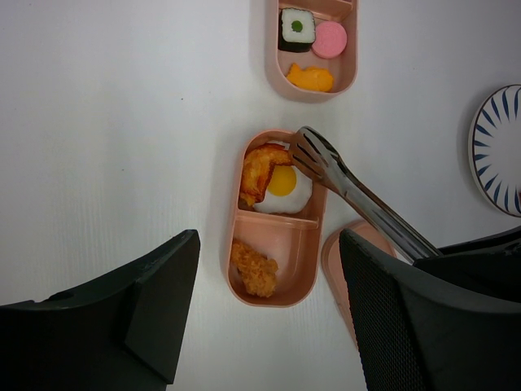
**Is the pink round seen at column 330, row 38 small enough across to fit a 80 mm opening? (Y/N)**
Y

